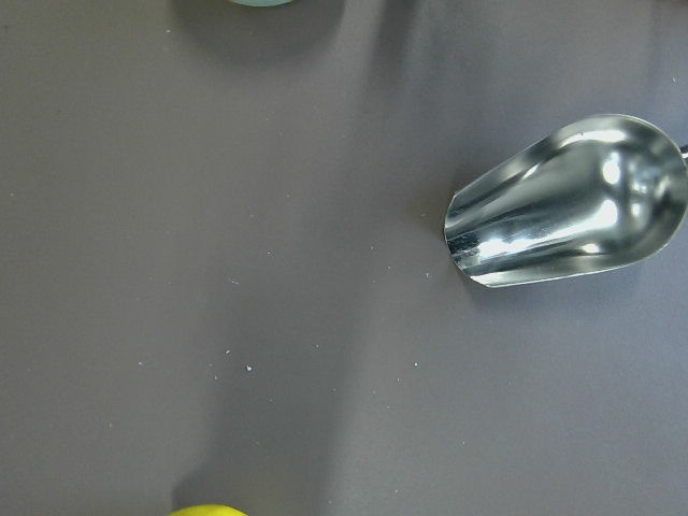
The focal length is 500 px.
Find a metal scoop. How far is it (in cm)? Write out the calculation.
Position in the image: (570, 203)
Edges: (556, 131), (578, 275)
Size in the image = sqrt((578 - 556)^2 + (275 - 131)^2) = 146 px
True size ≈ 9.5 cm
Distance = focal length * true size / size in the image = 500 * 9.5 / 146 = 32.5 cm
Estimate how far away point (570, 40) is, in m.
0.356
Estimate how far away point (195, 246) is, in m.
0.363
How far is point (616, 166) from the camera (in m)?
0.309
